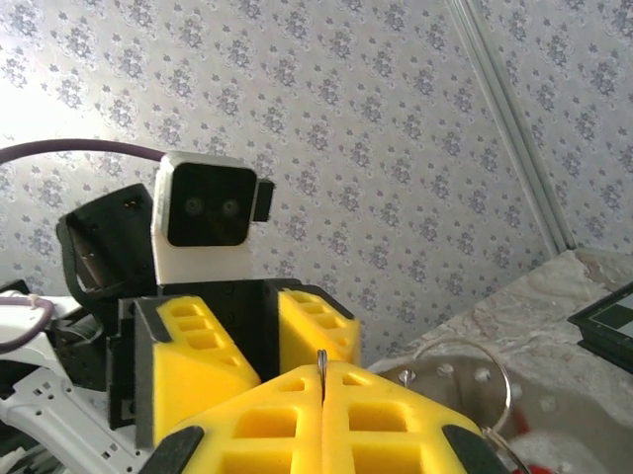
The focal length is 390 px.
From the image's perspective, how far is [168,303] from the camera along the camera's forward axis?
15.4cm

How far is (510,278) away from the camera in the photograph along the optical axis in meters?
0.814

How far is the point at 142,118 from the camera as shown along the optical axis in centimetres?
66.8

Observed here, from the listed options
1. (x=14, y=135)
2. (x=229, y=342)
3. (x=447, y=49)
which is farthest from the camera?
(x=447, y=49)

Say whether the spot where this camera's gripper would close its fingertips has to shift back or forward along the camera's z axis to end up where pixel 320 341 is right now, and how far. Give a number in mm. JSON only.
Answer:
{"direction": "forward", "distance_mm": 59}

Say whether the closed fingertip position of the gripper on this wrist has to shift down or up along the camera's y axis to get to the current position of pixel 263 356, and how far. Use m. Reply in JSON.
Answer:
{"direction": "down", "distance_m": 0.027}

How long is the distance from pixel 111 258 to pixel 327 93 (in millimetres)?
575

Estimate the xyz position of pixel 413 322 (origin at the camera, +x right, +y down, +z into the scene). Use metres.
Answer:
(0.197, 0.174, 0.790)

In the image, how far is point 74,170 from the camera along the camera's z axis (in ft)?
2.165

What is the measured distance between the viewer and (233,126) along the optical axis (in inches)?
27.31

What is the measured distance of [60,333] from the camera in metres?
0.288

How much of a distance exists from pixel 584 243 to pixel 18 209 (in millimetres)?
1051

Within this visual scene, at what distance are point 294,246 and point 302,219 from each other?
0.053m

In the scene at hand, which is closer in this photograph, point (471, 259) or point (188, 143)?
point (188, 143)

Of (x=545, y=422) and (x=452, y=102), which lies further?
(x=452, y=102)

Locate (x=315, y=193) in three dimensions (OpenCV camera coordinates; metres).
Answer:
(-0.005, -0.084, 0.730)

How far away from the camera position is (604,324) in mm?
475

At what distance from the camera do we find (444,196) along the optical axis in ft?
2.527

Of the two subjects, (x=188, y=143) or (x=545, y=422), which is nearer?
(x=545, y=422)

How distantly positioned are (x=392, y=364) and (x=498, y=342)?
0.187 meters

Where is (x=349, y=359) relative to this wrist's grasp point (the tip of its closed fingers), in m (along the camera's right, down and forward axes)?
(0.011, 0.009, 0.047)

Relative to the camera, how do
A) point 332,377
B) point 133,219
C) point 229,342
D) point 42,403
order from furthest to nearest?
point 42,403 → point 133,219 → point 229,342 → point 332,377

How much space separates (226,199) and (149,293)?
0.317 feet

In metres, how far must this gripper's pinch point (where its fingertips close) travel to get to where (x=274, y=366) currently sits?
0.102

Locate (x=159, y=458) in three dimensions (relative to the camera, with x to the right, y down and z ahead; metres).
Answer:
(-0.023, 0.033, 0.056)

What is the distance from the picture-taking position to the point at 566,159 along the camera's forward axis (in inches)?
27.57

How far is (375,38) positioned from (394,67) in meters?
0.064
